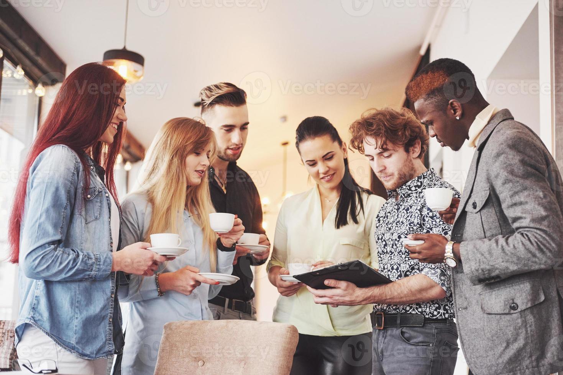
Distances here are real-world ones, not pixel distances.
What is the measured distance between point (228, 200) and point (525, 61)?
6.14 ft

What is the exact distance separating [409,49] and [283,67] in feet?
4.23

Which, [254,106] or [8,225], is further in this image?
[254,106]

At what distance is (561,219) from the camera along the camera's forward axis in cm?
130

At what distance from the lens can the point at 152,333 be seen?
197cm

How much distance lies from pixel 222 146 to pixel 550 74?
64.0 inches

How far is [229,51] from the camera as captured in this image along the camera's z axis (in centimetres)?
505

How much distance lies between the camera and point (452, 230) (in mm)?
1523

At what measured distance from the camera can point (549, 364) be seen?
4.27 ft

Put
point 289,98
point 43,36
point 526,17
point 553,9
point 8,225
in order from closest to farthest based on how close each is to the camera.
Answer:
point 8,225
point 553,9
point 526,17
point 43,36
point 289,98

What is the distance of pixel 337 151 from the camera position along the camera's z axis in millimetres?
2508

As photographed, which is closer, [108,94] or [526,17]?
[108,94]

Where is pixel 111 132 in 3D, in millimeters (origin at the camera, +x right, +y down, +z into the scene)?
(-599, -195, 1840)

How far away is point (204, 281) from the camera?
6.33ft

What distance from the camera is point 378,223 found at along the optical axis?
2068 millimetres

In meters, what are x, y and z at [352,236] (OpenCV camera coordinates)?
(0.32, 0.22, 2.33)

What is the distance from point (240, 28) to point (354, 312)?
10.2ft

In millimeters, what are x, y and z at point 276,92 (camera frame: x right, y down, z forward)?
(-58, -1106, 6031)

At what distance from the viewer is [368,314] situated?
2.35 metres

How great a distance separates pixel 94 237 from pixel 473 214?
3.75 ft

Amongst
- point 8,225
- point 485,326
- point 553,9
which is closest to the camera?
point 485,326

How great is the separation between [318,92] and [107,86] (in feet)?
14.8

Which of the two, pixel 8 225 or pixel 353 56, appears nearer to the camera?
pixel 8 225
